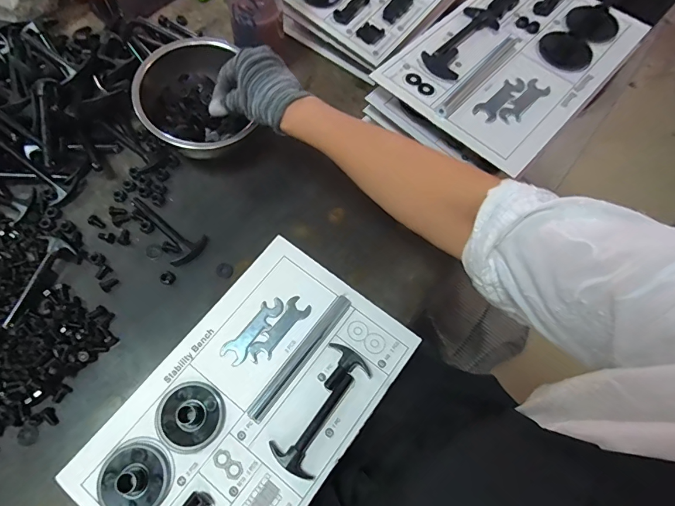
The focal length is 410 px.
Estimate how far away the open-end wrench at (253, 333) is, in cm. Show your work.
Edge pixels: (283, 303), (231, 363)
Physical size parallel to the image plane ≈ 9.7 cm
Size in the image = √((283 - 231)² + (363 - 303)²) = 79 px
Depth = focal length · physical size / size in the image = 410 · 9.7 / 79 = 50.3 cm
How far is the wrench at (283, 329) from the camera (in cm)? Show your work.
Edge pixels: (308, 305), (256, 363)
Physical size parallel to the image plane ≈ 9.4 cm
Size in the image = √((308 - 256)² + (363 - 305)²) = 78 px
Depth = focal length · physical size / size in the image = 410 · 9.4 / 78 = 49.4 cm
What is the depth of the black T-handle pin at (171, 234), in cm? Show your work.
Edge pixels: (132, 201), (207, 244)
Physical size parallel to the image plane ≈ 11.4 cm
Size in the image = √((207 - 132)² + (244 - 201)²) = 86 px
Depth = focal length · physical size / size in the image = 410 · 11.4 / 86 = 54.3 cm
